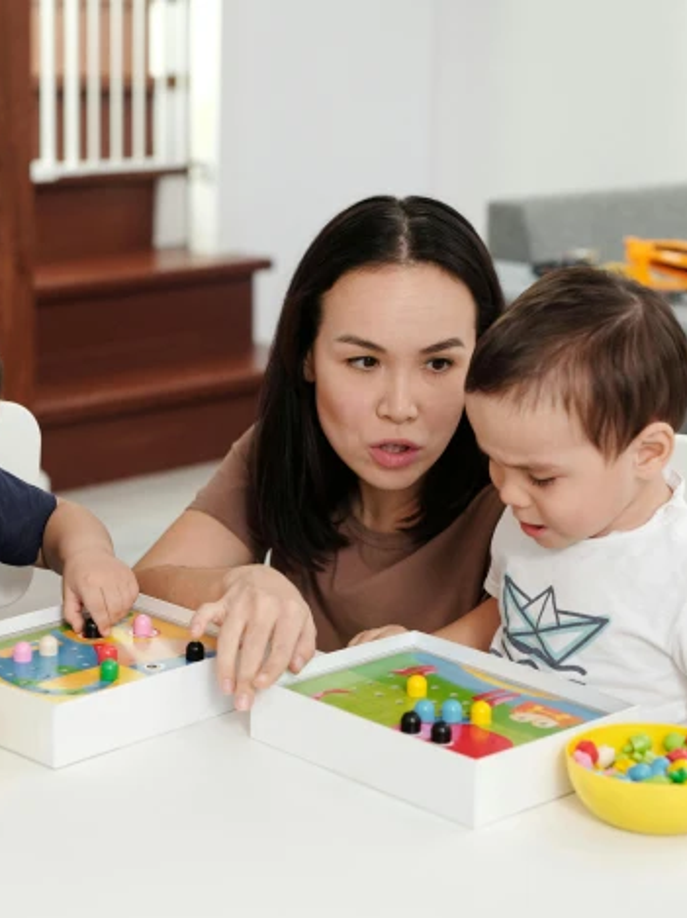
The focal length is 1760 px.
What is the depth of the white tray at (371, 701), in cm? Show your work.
Edge pixels: (279, 681), (569, 790)
Actual span ~ 18.4 cm
Apparent span = sqrt((569 - 279)**2 + (790 - 681)**2) = 310 px
Depth = focal length * actual span / apparent span = 1760 * 18.4 / 310 = 104.5 cm
